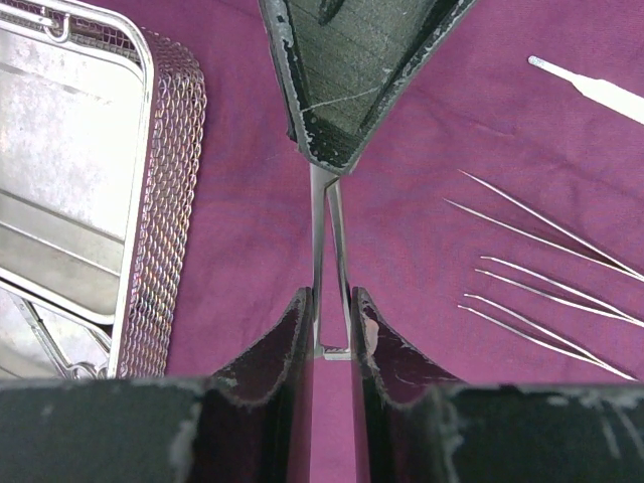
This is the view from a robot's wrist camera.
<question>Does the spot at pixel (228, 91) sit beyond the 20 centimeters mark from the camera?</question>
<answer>yes</answer>
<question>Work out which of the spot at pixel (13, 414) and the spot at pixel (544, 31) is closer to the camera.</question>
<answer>spot at pixel (13, 414)</answer>
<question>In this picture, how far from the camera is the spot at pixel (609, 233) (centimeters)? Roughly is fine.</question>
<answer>21</answer>
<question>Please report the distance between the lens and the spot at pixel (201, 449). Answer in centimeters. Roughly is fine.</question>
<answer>3</answer>
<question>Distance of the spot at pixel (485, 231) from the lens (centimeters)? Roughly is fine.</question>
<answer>23</answer>
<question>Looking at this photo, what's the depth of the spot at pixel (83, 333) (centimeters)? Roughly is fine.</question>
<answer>34</answer>
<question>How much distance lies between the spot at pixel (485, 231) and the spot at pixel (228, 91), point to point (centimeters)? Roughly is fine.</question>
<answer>17</answer>
